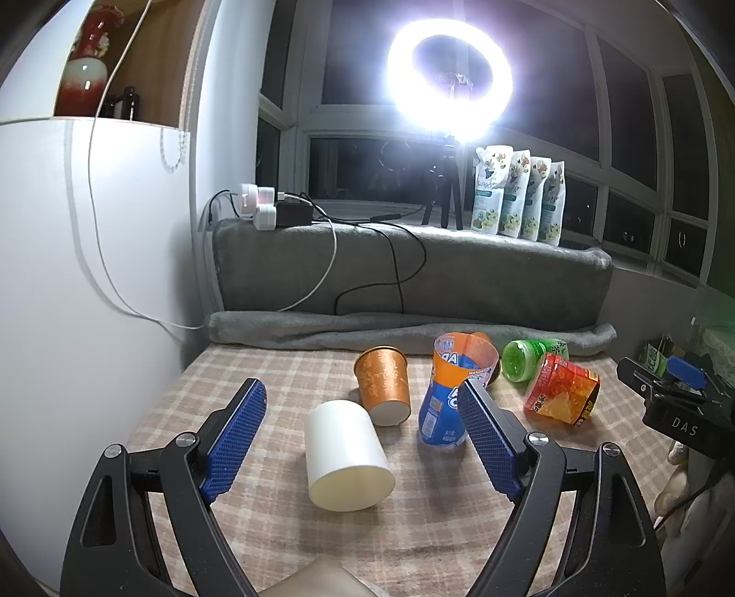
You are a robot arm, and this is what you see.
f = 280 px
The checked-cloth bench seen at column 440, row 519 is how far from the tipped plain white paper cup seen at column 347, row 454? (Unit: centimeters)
11.8 centimeters

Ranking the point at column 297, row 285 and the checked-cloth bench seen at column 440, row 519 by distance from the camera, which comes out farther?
The point at column 297, row 285

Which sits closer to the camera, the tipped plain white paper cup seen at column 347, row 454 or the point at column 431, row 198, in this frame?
The tipped plain white paper cup seen at column 347, row 454

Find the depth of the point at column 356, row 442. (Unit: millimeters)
215 millimeters

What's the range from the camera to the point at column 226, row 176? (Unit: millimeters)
543 millimeters

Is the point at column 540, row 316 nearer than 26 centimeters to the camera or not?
No

